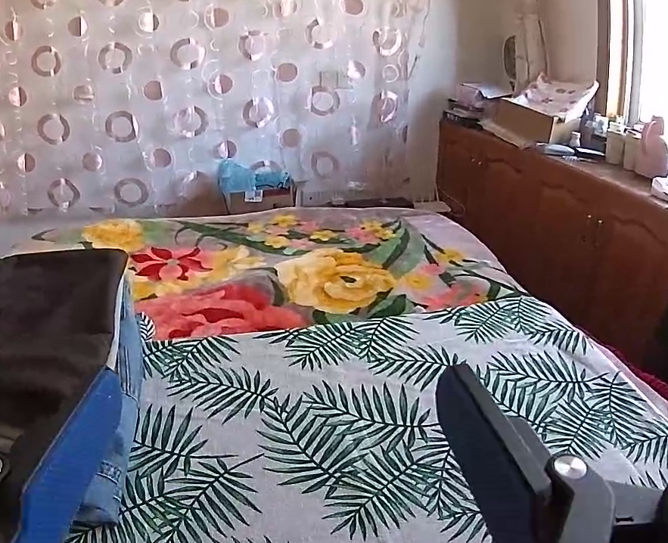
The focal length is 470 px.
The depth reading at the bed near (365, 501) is 325mm.
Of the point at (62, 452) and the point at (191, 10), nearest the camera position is the point at (62, 452).
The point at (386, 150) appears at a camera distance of 2214mm.
